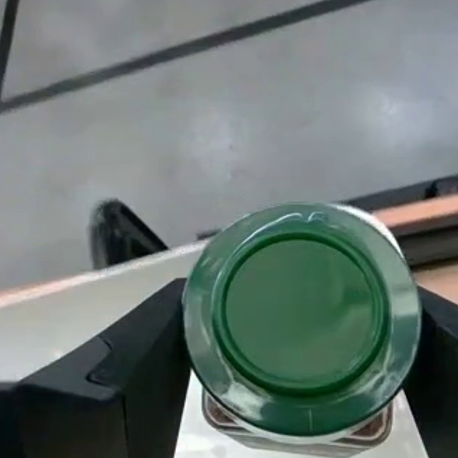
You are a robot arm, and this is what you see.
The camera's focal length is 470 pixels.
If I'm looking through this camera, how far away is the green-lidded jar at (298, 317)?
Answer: About 8.6 centimeters.
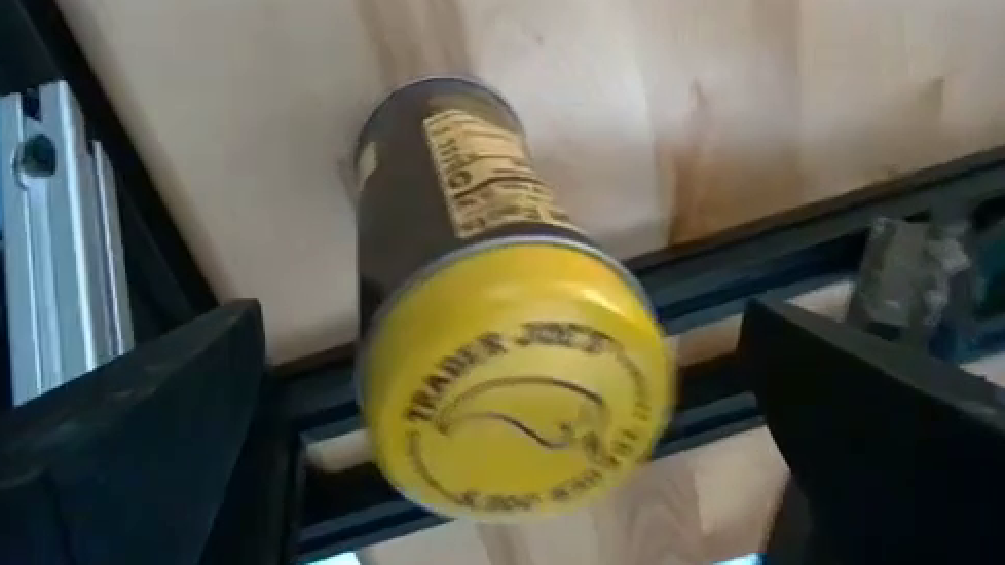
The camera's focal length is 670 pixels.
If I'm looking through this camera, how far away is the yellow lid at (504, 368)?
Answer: About 9.4 centimeters.
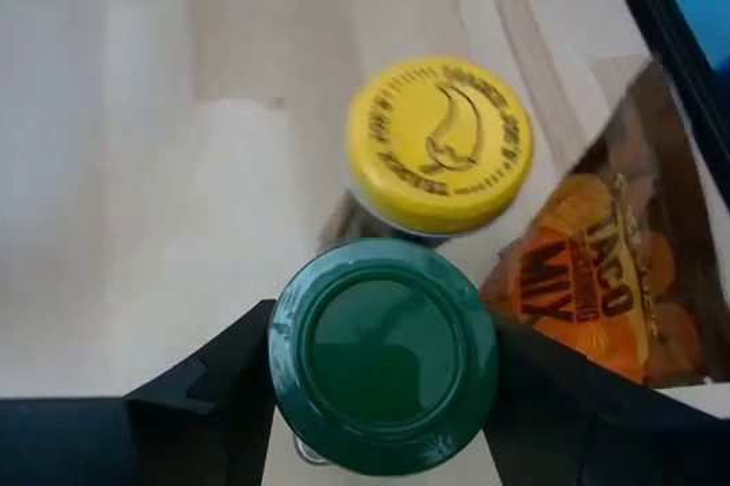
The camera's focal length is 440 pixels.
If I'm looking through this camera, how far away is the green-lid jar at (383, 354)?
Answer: About 8.0 centimeters.
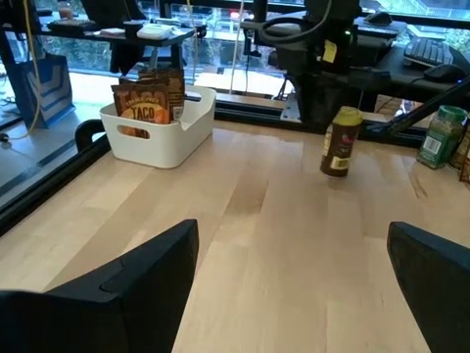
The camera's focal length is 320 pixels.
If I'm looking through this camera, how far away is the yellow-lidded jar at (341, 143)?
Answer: About 49.0 centimeters.
